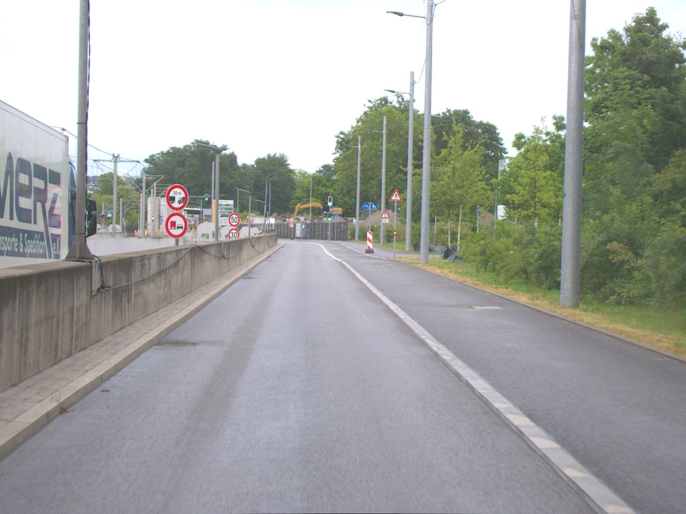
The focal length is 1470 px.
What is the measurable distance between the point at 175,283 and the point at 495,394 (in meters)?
12.8

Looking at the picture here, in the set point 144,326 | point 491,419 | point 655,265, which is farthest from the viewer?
point 655,265

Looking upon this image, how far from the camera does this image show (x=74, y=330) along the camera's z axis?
1485 cm

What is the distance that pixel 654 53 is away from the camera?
45.1 metres

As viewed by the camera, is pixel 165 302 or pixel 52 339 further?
pixel 165 302

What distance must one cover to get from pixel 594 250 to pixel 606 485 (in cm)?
2048

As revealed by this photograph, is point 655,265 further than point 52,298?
Yes

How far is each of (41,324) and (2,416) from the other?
2.75m

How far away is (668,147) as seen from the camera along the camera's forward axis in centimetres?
3662

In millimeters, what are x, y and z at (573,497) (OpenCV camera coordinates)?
(1279, 1327, 8144)

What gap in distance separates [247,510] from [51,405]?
3942mm

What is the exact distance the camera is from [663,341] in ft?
57.7

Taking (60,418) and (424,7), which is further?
(424,7)

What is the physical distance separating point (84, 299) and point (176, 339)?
10.2 feet

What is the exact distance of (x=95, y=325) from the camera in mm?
16260

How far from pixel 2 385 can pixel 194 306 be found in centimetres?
1212

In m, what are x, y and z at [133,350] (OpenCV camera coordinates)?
(-2.28, 1.01, 15.98)

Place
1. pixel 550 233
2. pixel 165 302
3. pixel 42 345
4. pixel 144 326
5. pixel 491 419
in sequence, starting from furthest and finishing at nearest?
1. pixel 550 233
2. pixel 165 302
3. pixel 144 326
4. pixel 42 345
5. pixel 491 419

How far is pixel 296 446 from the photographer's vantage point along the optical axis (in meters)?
9.83

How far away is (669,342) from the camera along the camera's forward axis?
17609 millimetres

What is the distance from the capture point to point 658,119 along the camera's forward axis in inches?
1496

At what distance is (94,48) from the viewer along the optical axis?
1684cm

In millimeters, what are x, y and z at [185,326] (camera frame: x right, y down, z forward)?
(-2235, 977, 20911)
